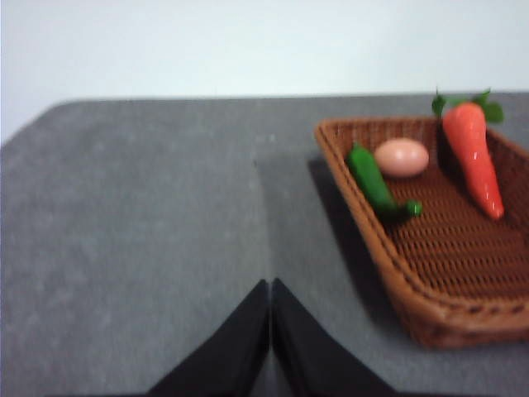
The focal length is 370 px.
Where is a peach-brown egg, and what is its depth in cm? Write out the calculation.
Position in the image: (401, 157)
Edges: (374, 157), (428, 157)
Apparent size = 428 - 374 = 54 px
Real size ≈ 5.7 cm
Distance from the camera = focal length × real size / apparent size = 370 × 5.7 / 54 = 39.1 cm
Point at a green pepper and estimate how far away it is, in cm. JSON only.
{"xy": [362, 165], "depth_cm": 38.5}
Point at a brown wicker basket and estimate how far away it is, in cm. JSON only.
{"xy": [452, 265], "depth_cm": 30.6}
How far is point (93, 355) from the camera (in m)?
0.25
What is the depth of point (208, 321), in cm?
27.4
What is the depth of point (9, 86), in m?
0.67
